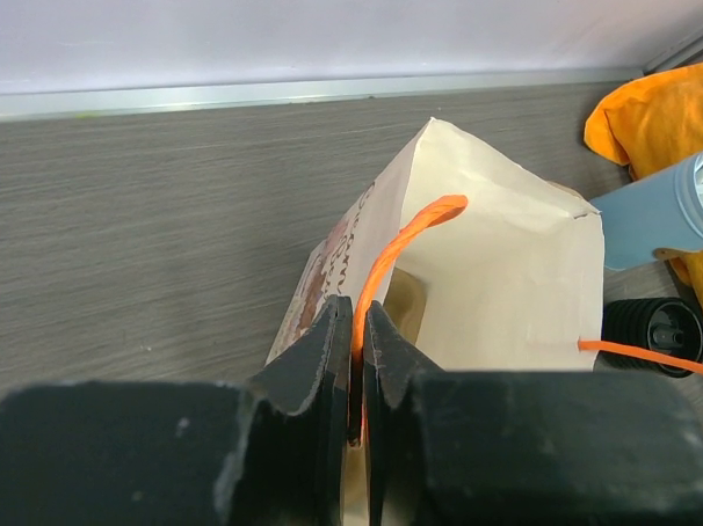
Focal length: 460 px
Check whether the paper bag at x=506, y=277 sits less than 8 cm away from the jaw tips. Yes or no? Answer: no
